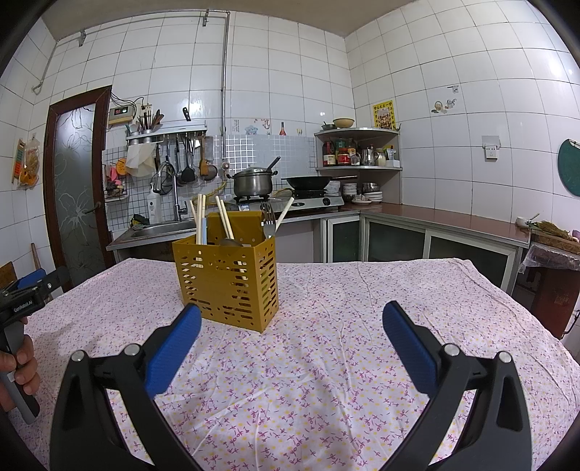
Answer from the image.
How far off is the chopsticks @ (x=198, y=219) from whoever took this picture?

about 383mm

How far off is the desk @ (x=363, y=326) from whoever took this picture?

about 300mm

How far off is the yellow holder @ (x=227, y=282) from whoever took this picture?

about 304mm

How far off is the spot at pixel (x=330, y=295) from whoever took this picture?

about 402mm

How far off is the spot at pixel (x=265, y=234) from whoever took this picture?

about 342mm

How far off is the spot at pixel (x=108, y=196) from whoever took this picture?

about 1067mm

